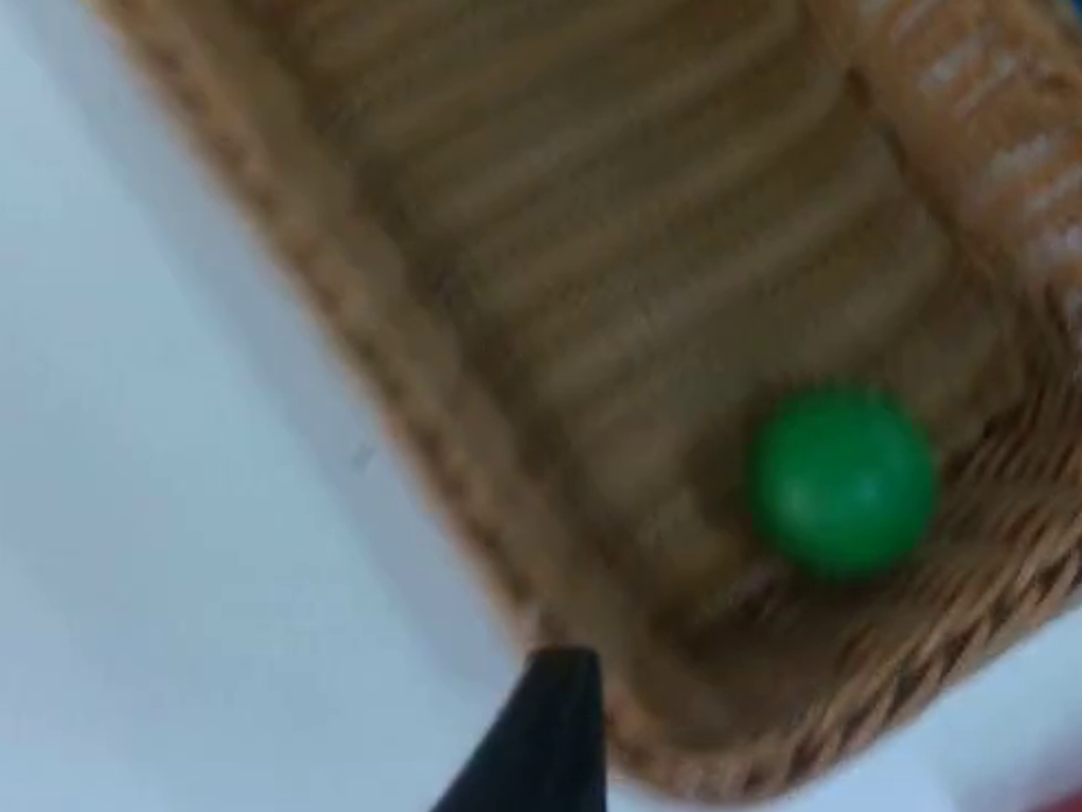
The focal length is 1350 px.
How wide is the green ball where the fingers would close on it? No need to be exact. 4cm
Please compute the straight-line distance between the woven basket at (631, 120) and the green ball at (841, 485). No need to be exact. They're about 11cm apart.
